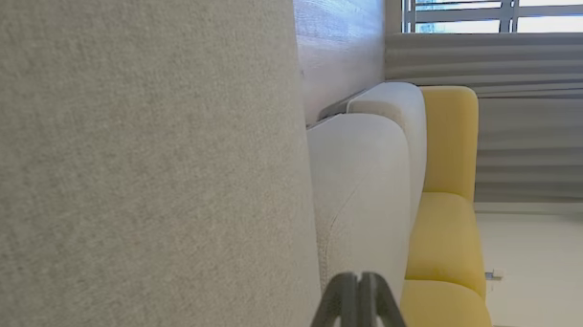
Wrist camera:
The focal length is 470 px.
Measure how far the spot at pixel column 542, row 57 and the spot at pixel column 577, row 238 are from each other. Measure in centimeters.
Approximately 134.7 cm.
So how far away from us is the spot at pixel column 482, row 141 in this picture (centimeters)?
Approximately 350.8 cm.
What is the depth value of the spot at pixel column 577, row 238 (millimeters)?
Approximately 2713 mm.
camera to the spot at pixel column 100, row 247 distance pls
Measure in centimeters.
Approximately 15.2 cm.
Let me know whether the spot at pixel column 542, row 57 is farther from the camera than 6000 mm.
No.
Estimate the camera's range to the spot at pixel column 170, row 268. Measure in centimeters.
Approximately 18.3 cm.
